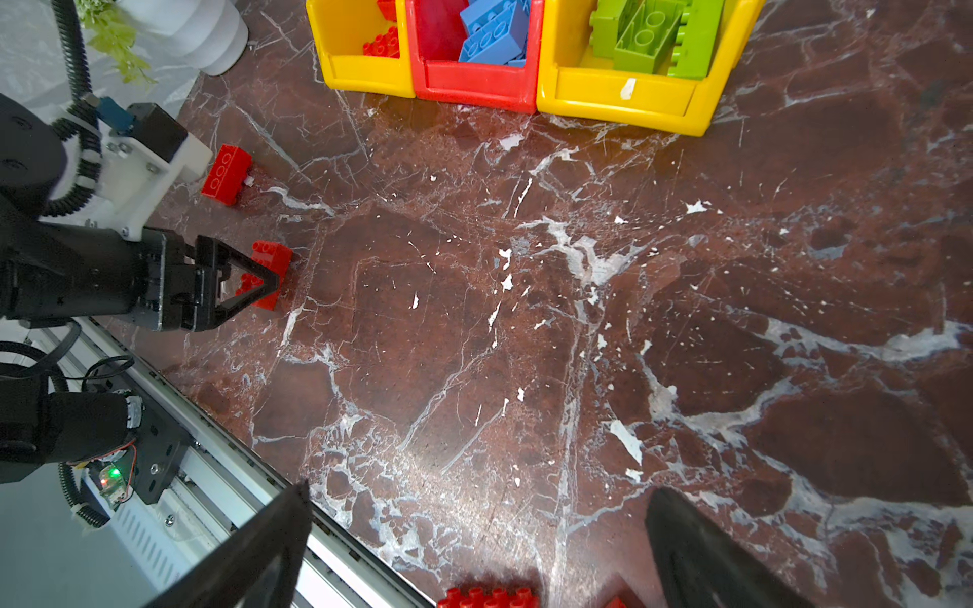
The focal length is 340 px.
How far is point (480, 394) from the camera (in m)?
0.263
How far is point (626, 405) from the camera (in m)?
0.228
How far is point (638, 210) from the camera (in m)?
0.255
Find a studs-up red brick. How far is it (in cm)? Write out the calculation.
Pixel: (231, 165)
Edges: (216, 200), (239, 147)
Apparent size = sqrt((239 - 216)^2 + (200 - 147)^2) = 58 px
True size ≈ 6.4 cm
Distance = focal length * true size / apparent size = 340 * 6.4 / 58 = 37.5 cm
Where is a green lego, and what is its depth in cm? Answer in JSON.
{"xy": [694, 55], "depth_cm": 23.3}
